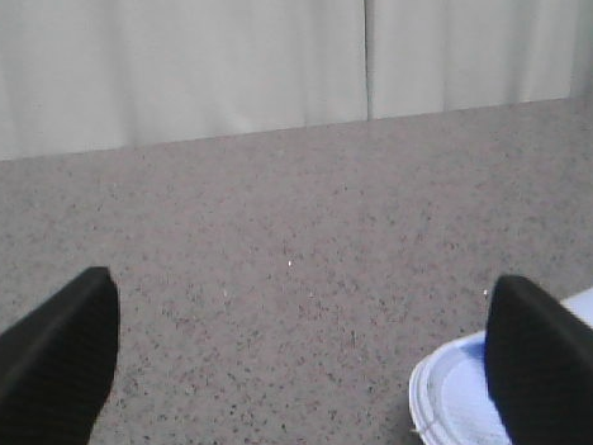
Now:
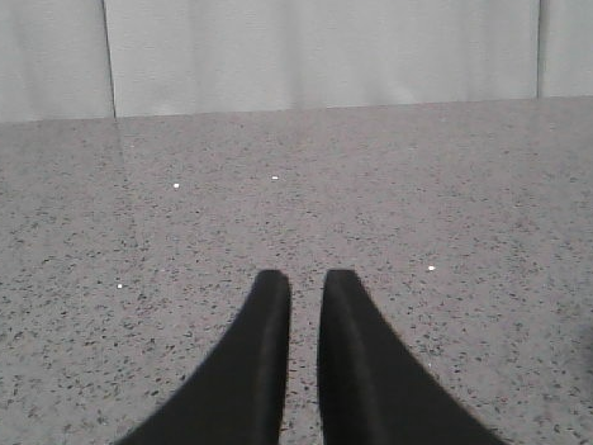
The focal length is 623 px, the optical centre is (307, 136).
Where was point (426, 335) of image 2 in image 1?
[247, 439]
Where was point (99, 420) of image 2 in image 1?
out of view
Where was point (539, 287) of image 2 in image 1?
[354, 361]
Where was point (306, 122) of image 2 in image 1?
[141, 163]
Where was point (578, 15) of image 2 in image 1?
[400, 42]
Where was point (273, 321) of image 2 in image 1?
on the gripper
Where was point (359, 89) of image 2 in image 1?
[197, 119]
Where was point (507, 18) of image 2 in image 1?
[336, 46]
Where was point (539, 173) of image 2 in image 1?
[363, 216]
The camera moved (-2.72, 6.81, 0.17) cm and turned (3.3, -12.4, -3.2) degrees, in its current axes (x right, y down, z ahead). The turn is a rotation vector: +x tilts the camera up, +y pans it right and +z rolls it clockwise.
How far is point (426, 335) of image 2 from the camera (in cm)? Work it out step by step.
In image 1: (247, 439)
Lens distortion: small
Without the rotation = (247, 439) rotated by (-3.3, 12.4, 3.2) degrees = (364, 484)
Disparity in y = 484 - 335 = 149 px
Pixels from centre = 484 - 136 = 348 px
Depth = (focal length · move down - pixels from centre · move ahead) / disparity = (623 · 6.81 - 348 · 0.17) / 149 = (4242.63 - 59.16) / 149 = 4183.47 / 149 = 28.1 cm
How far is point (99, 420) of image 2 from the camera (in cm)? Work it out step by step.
In image 1: out of view, so can't triangulate
Depth by eye ≈ 24.1 cm
